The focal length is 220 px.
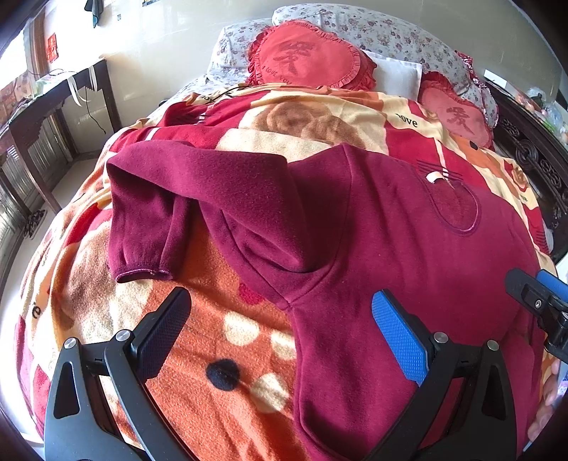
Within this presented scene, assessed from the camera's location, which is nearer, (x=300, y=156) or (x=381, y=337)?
(x=381, y=337)

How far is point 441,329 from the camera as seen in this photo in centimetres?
15.0

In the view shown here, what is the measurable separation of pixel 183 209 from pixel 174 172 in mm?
67

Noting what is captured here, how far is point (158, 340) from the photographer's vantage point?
0.072 meters

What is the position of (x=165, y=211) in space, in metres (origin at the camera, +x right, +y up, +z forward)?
(-0.125, 0.022, 0.212)

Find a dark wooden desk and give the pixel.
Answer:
(53,103)

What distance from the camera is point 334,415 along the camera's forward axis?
0.119 meters

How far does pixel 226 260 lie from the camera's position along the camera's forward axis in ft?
0.624

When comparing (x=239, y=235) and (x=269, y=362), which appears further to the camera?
(x=239, y=235)

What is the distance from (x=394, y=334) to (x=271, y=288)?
11.3cm

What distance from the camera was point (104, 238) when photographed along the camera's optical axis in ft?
0.608

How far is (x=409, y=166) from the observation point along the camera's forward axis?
0.235 meters

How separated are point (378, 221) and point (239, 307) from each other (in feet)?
0.504

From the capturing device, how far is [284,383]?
0.467 ft

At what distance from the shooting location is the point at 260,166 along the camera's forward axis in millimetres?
144

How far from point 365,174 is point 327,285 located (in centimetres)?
12.3

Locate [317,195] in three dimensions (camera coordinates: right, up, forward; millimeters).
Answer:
(34, 34, 199)

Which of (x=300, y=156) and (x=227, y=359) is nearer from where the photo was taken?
(x=227, y=359)
